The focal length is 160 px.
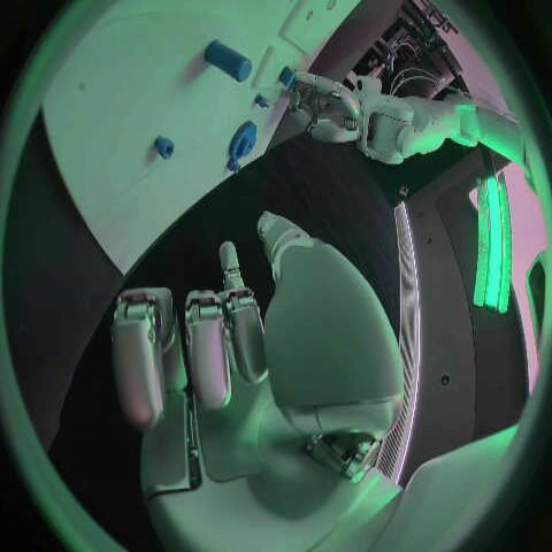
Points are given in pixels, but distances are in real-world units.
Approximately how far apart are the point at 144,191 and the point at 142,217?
0.033m

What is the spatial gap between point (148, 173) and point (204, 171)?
0.351 feet

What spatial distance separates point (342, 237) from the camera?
108.9 centimetres

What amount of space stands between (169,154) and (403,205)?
348.1 cm

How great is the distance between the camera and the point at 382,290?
138.5 cm

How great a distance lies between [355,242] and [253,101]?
126.7cm

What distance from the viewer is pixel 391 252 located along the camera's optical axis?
175.2cm

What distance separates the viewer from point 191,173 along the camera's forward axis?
0.575 ft

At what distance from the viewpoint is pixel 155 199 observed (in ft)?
0.470

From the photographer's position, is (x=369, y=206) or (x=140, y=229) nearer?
(x=140, y=229)

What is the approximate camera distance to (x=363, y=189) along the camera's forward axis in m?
1.574

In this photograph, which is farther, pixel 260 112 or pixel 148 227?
pixel 260 112

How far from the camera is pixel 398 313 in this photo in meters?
1.601

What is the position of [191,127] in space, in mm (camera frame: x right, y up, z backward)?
(-83, 122, -118)

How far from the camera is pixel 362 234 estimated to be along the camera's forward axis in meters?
1.313

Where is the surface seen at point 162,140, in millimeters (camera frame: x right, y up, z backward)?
(-92, 90, -92)

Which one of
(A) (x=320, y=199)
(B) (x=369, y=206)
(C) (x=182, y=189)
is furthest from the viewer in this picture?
(B) (x=369, y=206)

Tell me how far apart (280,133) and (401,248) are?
2.628 m

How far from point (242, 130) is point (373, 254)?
62.33 inches

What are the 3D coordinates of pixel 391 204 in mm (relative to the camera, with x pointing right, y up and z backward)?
(2197, 1059, -2264)

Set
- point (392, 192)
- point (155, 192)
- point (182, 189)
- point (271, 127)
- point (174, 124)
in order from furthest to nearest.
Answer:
point (392, 192), point (271, 127), point (182, 189), point (155, 192), point (174, 124)

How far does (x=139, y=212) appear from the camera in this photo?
0.418ft

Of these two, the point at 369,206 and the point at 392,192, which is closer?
the point at 369,206
